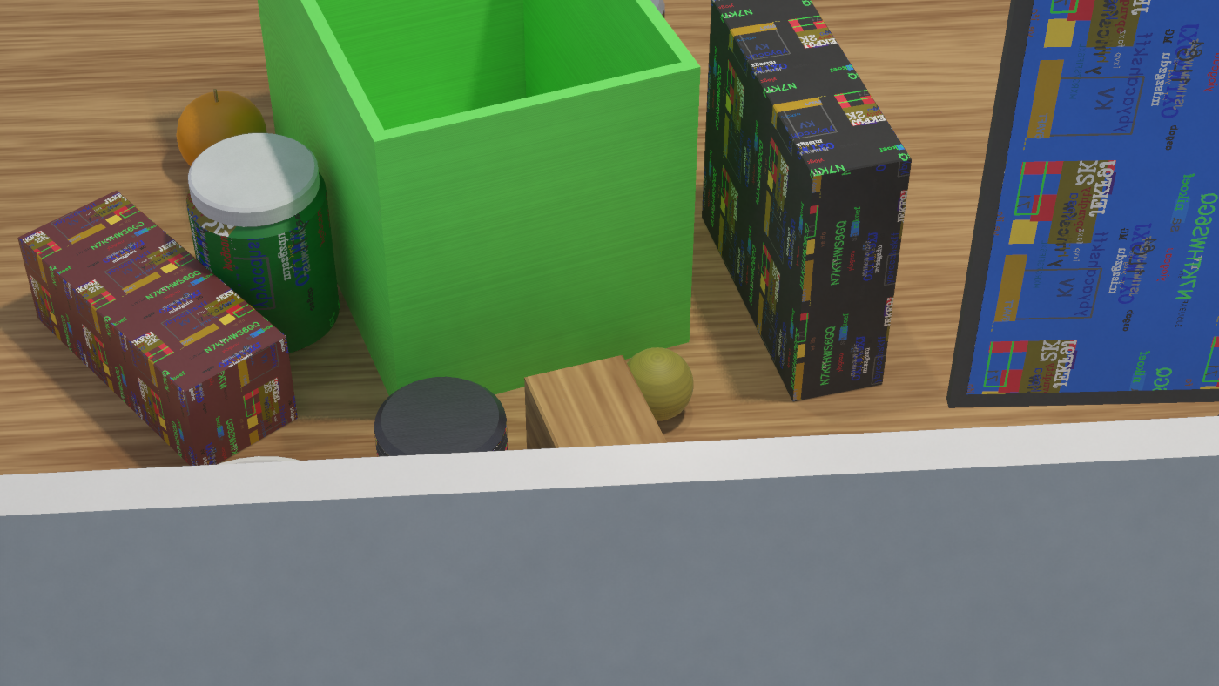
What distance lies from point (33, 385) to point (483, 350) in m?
0.296

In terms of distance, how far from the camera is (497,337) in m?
1.269

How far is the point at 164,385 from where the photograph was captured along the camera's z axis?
48.00 inches

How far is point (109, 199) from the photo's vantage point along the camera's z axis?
133.3 cm

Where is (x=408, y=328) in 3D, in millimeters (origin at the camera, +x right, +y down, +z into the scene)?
(-123, -9, 1235)

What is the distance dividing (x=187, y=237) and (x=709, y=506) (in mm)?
771

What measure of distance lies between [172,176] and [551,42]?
0.293 metres

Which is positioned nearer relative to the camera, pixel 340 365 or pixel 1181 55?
pixel 1181 55

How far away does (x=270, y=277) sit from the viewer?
1275 millimetres

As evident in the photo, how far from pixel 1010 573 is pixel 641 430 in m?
0.415

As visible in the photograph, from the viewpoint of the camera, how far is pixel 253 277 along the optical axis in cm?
127.3

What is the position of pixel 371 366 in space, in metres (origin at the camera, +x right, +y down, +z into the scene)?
(-0.156, 0.016, 1.320)

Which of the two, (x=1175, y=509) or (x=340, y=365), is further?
(x=340, y=365)

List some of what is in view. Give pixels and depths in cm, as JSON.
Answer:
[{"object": "jar", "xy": [267, 231], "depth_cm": 125.3}, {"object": "ball", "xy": [663, 381], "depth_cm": 125.2}]

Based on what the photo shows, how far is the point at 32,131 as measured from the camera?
1.507 metres

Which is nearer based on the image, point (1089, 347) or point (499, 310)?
point (1089, 347)

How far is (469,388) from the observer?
1146mm

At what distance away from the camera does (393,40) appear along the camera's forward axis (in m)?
1.452
